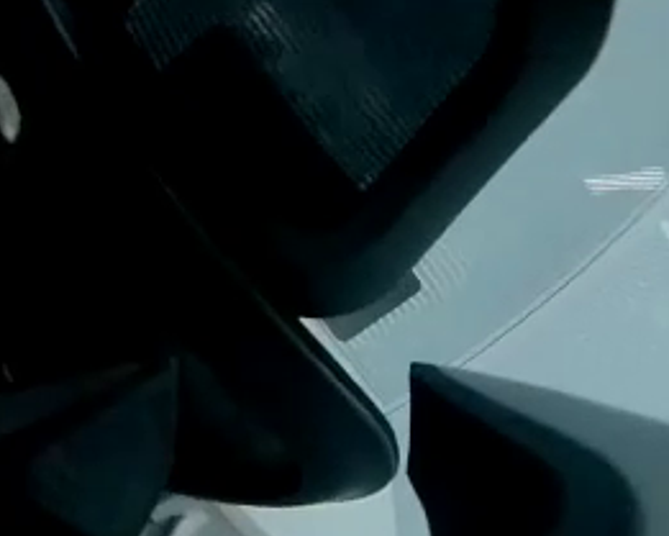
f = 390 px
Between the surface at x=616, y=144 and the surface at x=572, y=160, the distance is 14.1 centimeters.
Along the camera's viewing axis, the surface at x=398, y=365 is 98.4 centimeters out.
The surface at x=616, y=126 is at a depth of 85.9 centimeters.
